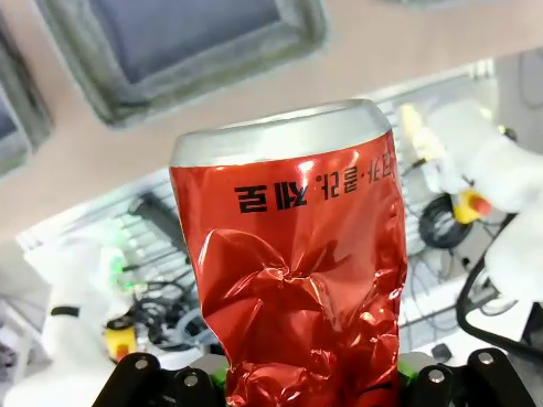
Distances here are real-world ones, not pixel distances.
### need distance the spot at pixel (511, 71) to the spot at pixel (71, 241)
Around 1.828 metres, point to point.

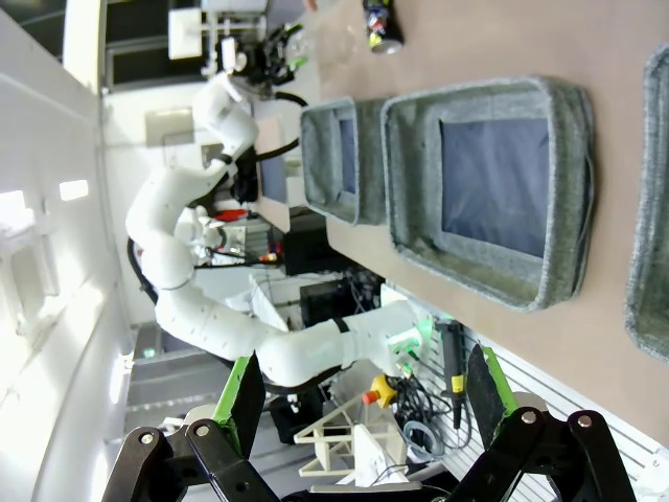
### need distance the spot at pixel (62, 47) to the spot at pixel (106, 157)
Around 1.995 metres, point to point.

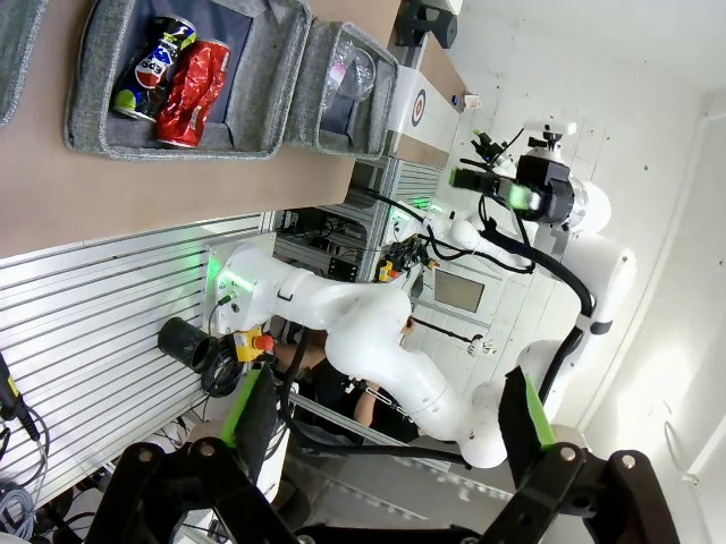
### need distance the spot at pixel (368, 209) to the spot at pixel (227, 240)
Around 1.113 metres, point to point.

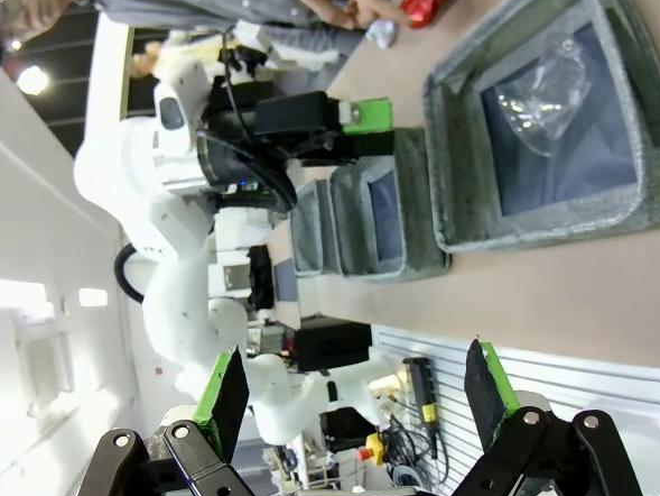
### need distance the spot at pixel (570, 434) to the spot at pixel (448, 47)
Around 0.563 metres, point to point.

